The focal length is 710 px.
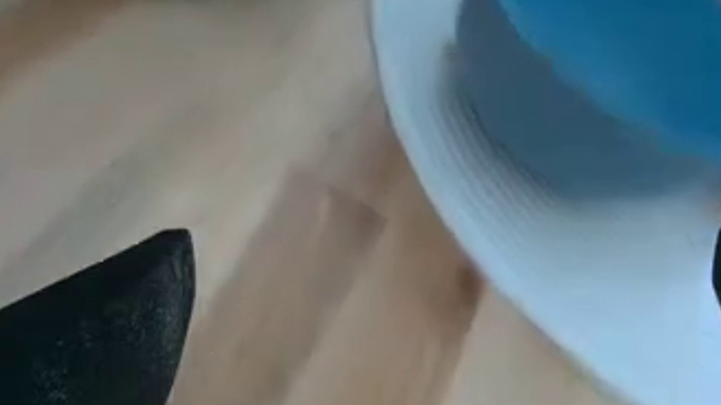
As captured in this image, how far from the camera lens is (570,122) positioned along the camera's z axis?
237mm

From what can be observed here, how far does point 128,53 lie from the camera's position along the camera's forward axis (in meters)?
0.272

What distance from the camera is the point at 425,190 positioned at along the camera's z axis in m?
0.284

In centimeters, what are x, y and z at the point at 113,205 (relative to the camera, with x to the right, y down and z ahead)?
(-7.9, 0.1, 23.3)

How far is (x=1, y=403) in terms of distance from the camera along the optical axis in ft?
0.215

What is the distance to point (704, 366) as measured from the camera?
280mm

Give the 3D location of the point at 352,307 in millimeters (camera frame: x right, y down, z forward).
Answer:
(-2, 34, 242)

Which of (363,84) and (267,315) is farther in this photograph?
(363,84)

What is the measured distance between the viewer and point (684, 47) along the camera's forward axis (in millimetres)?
324

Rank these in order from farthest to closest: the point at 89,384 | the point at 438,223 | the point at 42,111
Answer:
1. the point at 438,223
2. the point at 42,111
3. the point at 89,384

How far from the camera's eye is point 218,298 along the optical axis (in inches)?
8.94

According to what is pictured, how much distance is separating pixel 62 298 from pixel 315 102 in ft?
0.709

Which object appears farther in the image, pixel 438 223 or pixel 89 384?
pixel 438 223

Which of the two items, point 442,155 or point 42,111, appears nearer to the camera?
point 42,111

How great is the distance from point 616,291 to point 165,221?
0.580 feet

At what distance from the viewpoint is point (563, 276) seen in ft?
0.927

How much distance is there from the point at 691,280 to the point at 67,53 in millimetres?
271

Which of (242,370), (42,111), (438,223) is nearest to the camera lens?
(242,370)

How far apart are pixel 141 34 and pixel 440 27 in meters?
0.146

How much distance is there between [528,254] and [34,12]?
0.693 feet

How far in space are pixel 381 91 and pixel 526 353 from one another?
12.4cm

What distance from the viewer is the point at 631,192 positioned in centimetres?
27.4

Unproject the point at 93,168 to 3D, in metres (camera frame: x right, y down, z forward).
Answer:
(-0.088, -0.012, 0.238)
